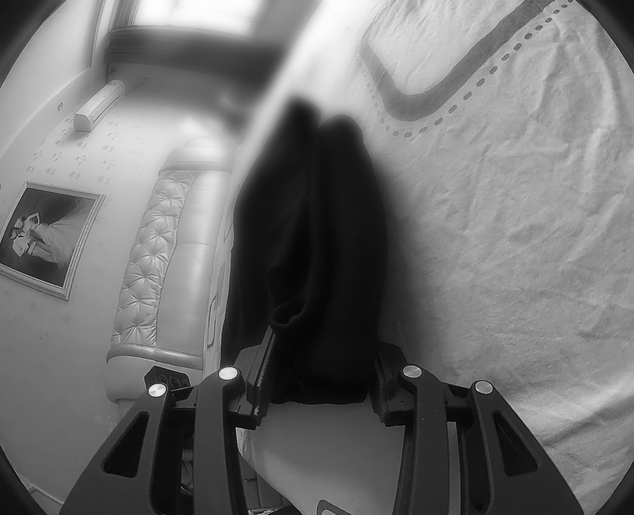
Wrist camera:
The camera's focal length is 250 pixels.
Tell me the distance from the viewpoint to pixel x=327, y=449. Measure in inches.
About 4.9 inches.
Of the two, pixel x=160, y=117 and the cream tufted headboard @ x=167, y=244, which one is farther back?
Pixel x=160, y=117.
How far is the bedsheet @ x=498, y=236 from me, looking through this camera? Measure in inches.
About 2.6 inches.
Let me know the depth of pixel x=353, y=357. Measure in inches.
About 3.4 inches.
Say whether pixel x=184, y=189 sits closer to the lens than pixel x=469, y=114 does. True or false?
False.
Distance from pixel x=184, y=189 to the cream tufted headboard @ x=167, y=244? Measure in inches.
About 16.5 inches.
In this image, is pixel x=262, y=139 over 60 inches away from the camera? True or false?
False.
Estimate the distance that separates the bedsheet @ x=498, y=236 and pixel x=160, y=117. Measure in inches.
About 109.7 inches.
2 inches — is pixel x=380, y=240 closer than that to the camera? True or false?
False.
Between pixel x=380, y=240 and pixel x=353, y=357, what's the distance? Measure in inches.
About 1.9 inches.
